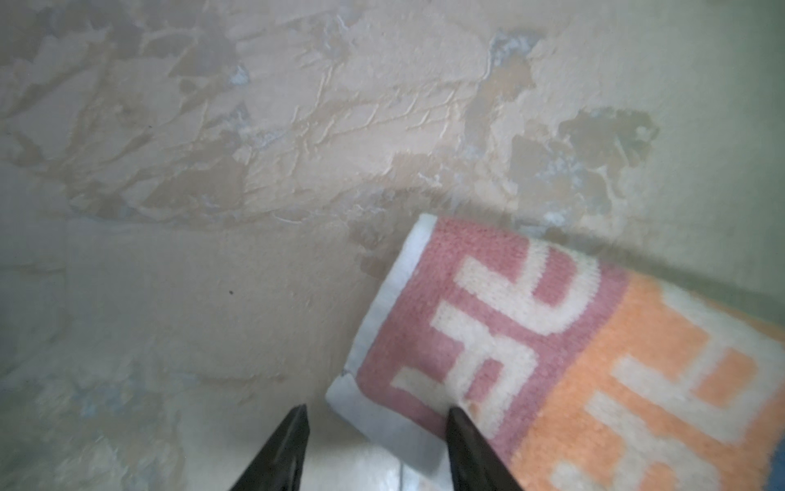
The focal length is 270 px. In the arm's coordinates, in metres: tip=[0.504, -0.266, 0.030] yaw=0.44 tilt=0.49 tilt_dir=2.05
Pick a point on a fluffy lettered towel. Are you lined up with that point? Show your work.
Fluffy lettered towel: pixel (617, 384)
Spot straight below the gripper: (375, 392)
Gap right in the picture ≈ 0.077 m
Gap up in the picture ≈ 0.007 m
Picture right, in the arm's axes = (cos(yaw), sin(yaw)) = (cos(0.44), sin(0.44)) = (0.905, 0.426)
Picture up, in the arm's axes = (-sin(yaw), cos(yaw)) = (-0.426, 0.905)
Move = gap right * picture right + gap up * picture up = 0.077 * (0.905, 0.426) + 0.007 * (-0.426, 0.905) = (0.067, 0.039) m
New position = tip + move = (0.504, -0.266) + (0.067, 0.039) = (0.571, -0.227) m
Distance to move = sqrt(0.067^2 + 0.039^2) = 0.078 m
Lined up (within 0.02 m)? 0.078 >= 0.02, so no
